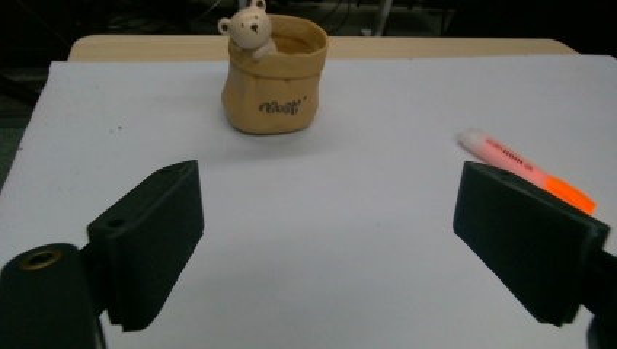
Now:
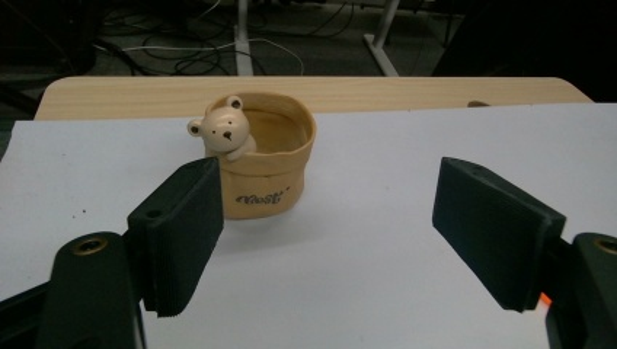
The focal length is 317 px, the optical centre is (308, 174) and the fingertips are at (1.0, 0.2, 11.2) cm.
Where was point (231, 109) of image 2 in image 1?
[256, 8]
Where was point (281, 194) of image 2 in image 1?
[299, 103]
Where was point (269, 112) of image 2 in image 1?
[284, 37]
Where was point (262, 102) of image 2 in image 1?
[278, 26]
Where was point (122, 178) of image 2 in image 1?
[152, 104]
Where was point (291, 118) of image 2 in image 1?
[305, 41]
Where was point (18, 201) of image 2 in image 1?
[61, 119]
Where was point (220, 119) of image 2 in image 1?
[247, 16]
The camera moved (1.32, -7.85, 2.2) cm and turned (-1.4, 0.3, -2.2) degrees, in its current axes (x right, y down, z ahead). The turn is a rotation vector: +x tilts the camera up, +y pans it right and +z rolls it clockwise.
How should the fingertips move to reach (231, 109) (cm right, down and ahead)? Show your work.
Same point in image 1: (256, 8)
Lens distortion: small
Without the rotation = (256, 8) rotated by (1.4, -0.3, 2.2) degrees = (260, -4)
Disparity in y = -4 − 109 = -113 px
Pixels from centre = -4 − 174 = -178 px
Depth = (focal length × move down − pixels from centre × move ahead) ÷ disparity = (317 × (-7.85) − (-178) × 2.2) ÷ (-113) = (-2488.45 − (-391.6)) ÷ (-113) = -2096.85 ÷ (-113) = 18.6 cm
Right of the camera = (x − centre x) × depth ÷ focal length = (231 − 308) × 18.6 ÷ 317 = -4.5 cm
Down from the camera = (y − centre y) × depth ÷ focal length = (109 − 174) × 18.6 ÷ 317 = -3.8 cm
Offset = (right, down, depth) − fingertips = (-4.5, -3.8, 18.6) − (1.0, 0.2, 11.2) = (-5.5, -4.0, 7.4) cm
Between the fingers? no
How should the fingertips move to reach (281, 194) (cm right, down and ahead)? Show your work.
Same point in image 1: (299, 103)
Lens distortion: small
Without the rotation = (299, 103) rotated by (1.4, -0.3, 2.2) degrees = (300, 94)
Disparity in y = 94 − 194 = -100 px
Pixels from centre = 94 − 174 = -80 px
Depth = (focal length × move down − pixels from centre × move ahead) ÷ disparity = (317 × (-7.85) − (-80) × 2.2) ÷ (-100) = (-2488.45 − (-176)) ÷ (-100) = -2312.45 ÷ (-100) = 23.1 cm
Right of the camera = (x − centre x) × depth ÷ focal length = (281 − 308) × 23.1 ÷ 317 = -2.0 cm
Down from the camera = (y − centre y) × depth ÷ focal length = (194 − 174) × 23.1 ÷ 317 = 1.5 cm
Offset = (right, down, depth) − fingertips = (-2.0, 1.5, 23.1) − (1.0, 0.2, 11.2) = (-3.0, 1.3, 11.9) cm
Between the fingers? no
